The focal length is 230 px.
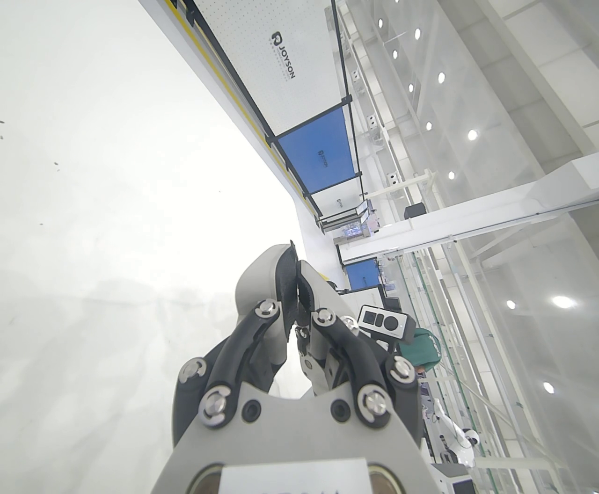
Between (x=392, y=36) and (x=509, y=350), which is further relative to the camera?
(x=392, y=36)

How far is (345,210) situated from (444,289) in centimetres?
272.0

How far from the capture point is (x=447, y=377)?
13.779ft

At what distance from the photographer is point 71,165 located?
160 mm

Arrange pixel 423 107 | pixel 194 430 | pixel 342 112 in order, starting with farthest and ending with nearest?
pixel 423 107
pixel 342 112
pixel 194 430

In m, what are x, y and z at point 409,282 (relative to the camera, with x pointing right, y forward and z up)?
(2.424, 4.517, -0.468)

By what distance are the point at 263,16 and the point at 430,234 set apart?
126.91 inches

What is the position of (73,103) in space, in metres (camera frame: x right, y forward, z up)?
(-0.187, 0.170, 0.132)

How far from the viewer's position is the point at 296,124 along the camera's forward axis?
2.341m

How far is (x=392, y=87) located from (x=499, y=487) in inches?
317.25

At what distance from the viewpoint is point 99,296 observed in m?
0.157

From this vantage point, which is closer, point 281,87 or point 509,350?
point 281,87

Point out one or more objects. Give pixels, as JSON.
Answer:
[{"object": "zip tie", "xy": [292, 243]}]

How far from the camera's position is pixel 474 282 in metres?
3.745

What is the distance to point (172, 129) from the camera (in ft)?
0.905

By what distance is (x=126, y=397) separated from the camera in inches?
6.09

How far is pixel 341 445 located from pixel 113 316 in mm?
187

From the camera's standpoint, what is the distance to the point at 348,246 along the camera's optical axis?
12.974ft
